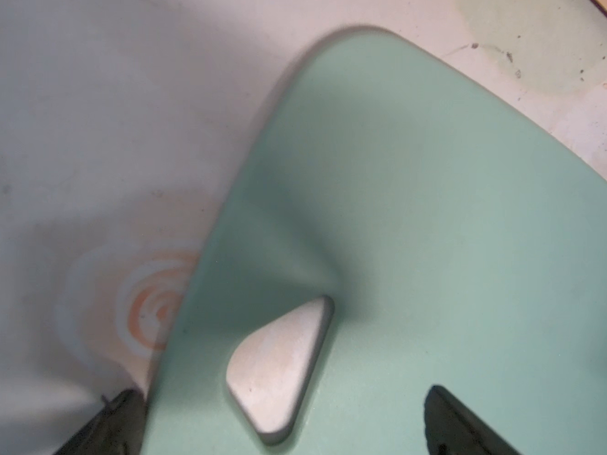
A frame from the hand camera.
State whether the board @ 447,232 appears left or right of the gripper.

right

How far past the fingertips, in the pointing direction, is the board @ 447,232? Measure in cm.

4.7

wrist cam says up or down from the gripper's centerline for the board @ 447,232?

up

